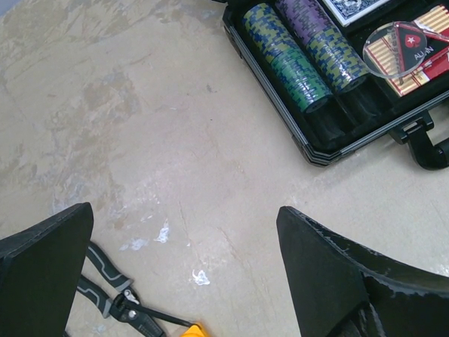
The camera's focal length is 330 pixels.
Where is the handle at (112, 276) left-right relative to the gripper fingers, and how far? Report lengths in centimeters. 10.1cm left to line up with the handle at (112, 276).
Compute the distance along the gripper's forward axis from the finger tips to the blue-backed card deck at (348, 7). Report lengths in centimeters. About 29.4cm, forward only.
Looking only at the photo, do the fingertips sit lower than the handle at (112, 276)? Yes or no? No.
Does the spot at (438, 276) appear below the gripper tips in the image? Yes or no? Yes.
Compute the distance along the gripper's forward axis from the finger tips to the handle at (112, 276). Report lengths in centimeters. The handle at (112, 276): 7.7cm.
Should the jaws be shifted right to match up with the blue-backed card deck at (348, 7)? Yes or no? Yes
